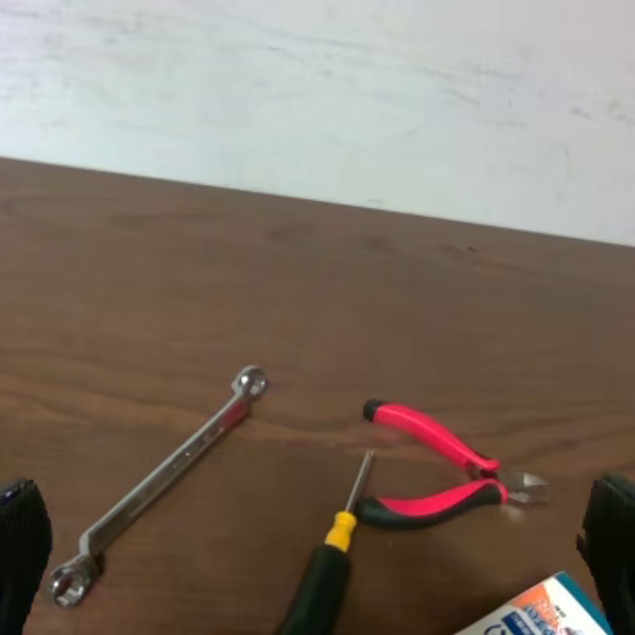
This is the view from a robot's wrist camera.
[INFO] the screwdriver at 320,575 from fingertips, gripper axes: right: 0.6cm / down: 12.9cm / forward: 10.2cm
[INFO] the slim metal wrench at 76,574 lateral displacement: left: 9.6cm
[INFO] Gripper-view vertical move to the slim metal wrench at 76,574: down
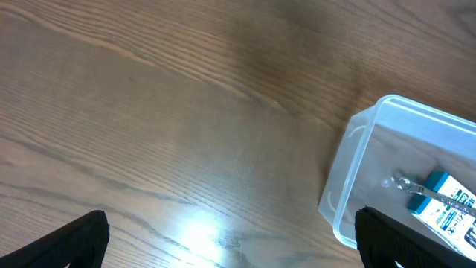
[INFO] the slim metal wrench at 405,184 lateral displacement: right: 25.7cm
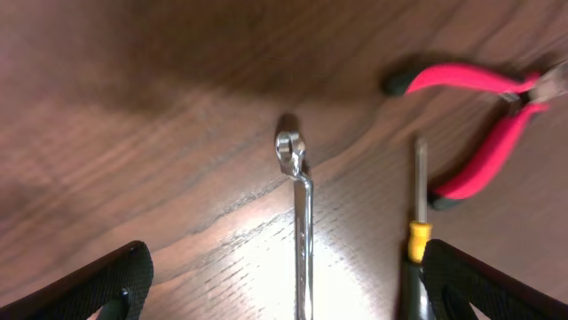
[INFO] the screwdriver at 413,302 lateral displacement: right: 8.5cm
